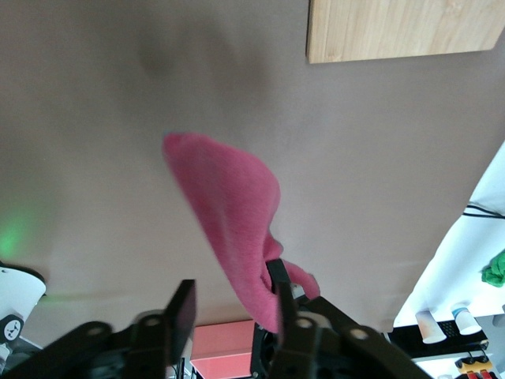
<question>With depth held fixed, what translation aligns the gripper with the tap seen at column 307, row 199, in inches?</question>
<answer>No tap in this image</answer>
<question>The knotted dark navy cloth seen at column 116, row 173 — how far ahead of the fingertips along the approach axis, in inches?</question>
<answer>Not in the image</answer>
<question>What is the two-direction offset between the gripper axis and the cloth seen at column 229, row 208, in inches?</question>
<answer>Left: 0.3 in, then up: 1.9 in</answer>
